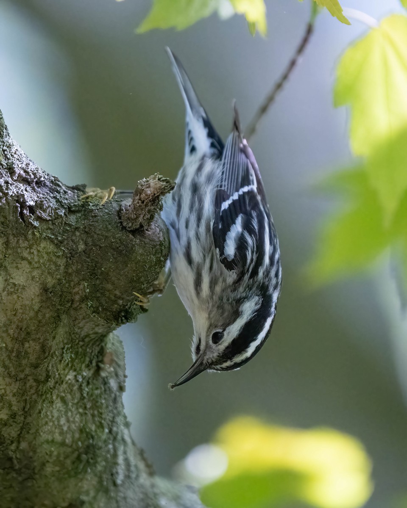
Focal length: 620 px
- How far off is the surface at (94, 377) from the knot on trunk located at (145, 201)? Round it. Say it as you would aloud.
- Seven centimetres
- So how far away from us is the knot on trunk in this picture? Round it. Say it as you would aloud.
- Twenty centimetres
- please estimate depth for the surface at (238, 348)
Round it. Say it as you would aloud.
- Twenty-five centimetres
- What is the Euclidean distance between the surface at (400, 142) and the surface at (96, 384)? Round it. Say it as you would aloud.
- Fifteen centimetres
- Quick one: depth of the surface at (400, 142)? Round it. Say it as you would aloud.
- Twenty-four centimetres
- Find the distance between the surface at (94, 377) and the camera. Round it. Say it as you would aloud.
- Twenty-three centimetres
